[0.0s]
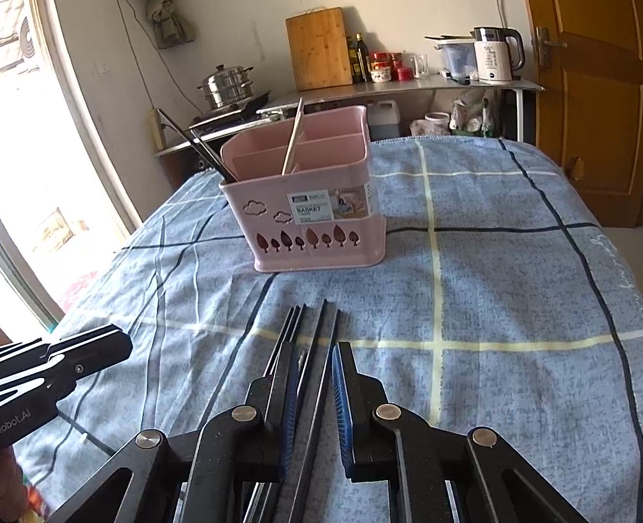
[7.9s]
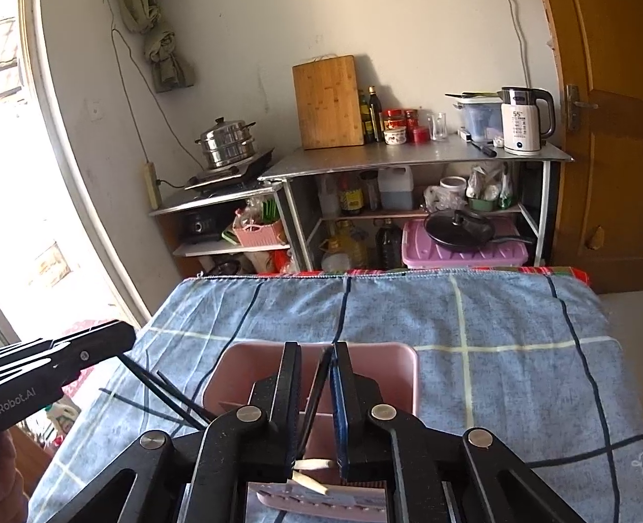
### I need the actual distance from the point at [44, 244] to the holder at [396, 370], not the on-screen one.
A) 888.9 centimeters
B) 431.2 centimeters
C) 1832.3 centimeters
B)

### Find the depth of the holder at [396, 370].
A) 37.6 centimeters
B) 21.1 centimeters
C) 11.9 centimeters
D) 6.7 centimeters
B)

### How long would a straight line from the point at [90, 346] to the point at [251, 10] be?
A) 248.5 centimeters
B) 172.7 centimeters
B)

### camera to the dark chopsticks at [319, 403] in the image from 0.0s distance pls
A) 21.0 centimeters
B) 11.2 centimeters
A)

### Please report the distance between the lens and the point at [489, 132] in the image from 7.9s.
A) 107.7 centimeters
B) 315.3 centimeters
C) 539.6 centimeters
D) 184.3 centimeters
A)

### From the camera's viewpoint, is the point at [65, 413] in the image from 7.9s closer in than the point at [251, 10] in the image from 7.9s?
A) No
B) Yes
B)

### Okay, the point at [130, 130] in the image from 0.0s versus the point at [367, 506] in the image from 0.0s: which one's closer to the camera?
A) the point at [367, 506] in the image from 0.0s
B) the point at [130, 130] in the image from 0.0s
A)

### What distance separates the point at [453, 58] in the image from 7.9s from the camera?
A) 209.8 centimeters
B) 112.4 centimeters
B)

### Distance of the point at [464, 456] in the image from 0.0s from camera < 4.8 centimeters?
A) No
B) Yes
A)

